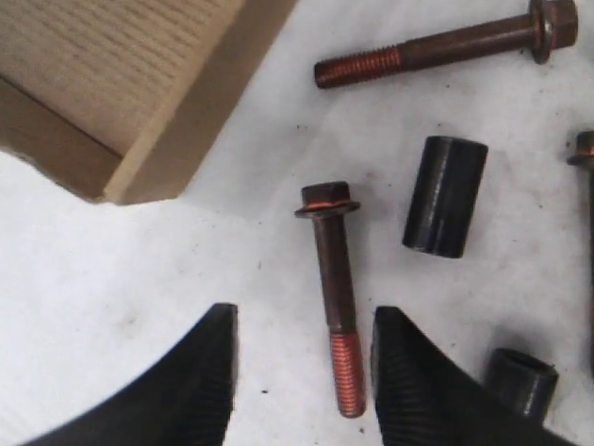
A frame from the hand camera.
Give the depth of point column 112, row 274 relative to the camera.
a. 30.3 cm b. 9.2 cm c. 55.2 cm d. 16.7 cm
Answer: d.
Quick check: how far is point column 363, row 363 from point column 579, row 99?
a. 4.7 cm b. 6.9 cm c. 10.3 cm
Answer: c.
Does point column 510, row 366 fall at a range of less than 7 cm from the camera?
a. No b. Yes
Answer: a.
